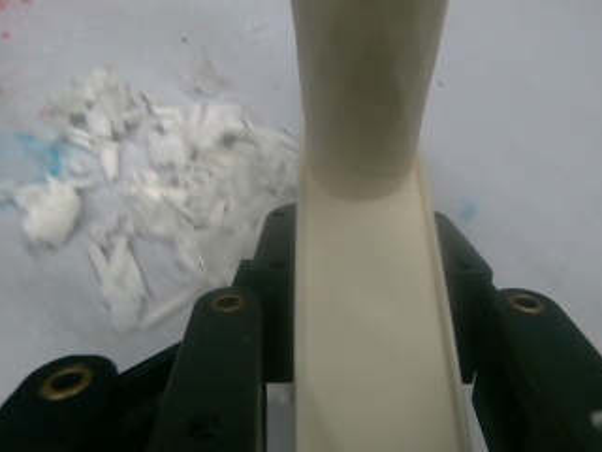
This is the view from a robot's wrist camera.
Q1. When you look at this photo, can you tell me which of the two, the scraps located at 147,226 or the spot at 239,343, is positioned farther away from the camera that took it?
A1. The scraps located at 147,226.

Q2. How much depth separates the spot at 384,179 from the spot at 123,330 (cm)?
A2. 5.8cm.

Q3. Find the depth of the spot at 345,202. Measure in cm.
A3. 9.1cm.

